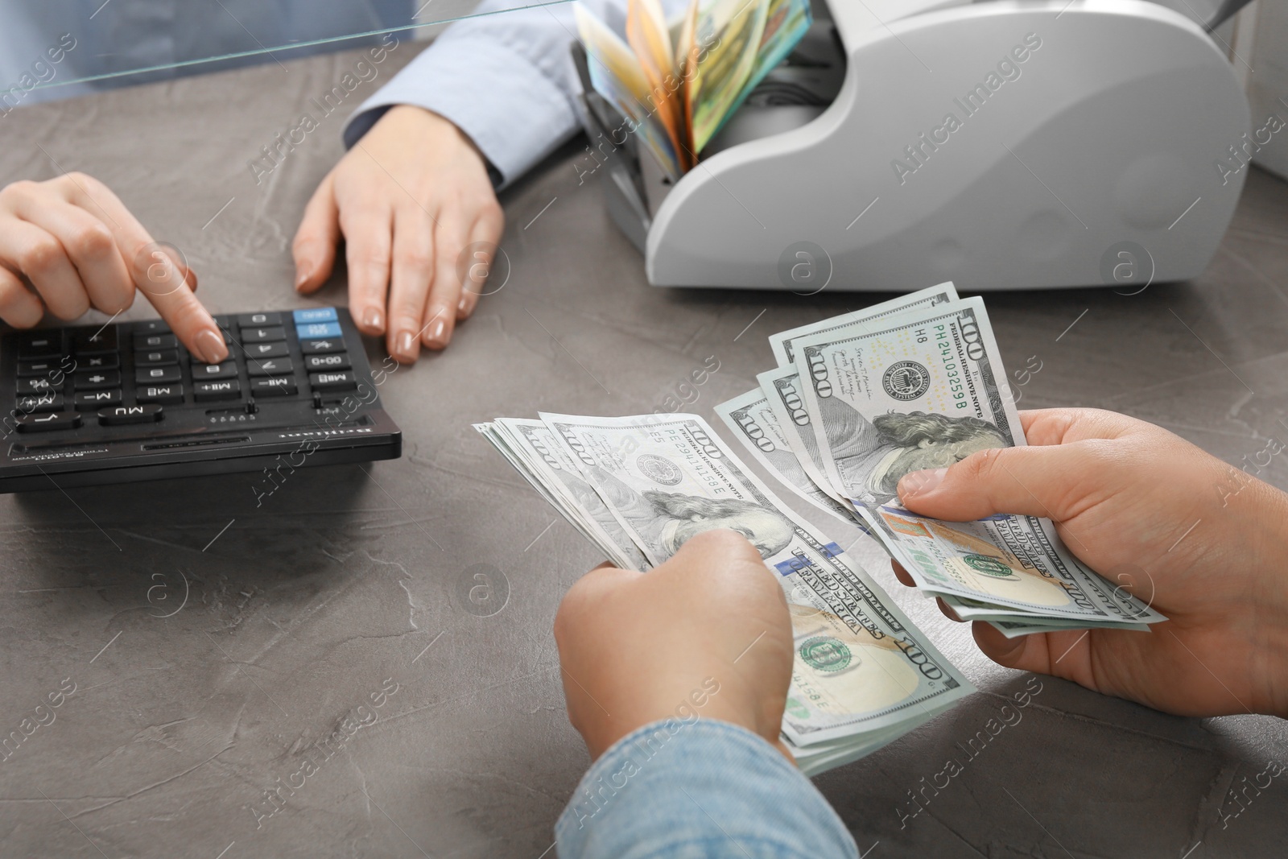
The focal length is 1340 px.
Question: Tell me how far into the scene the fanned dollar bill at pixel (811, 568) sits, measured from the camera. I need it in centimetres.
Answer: 38.8

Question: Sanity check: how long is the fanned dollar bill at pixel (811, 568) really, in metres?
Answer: 0.140

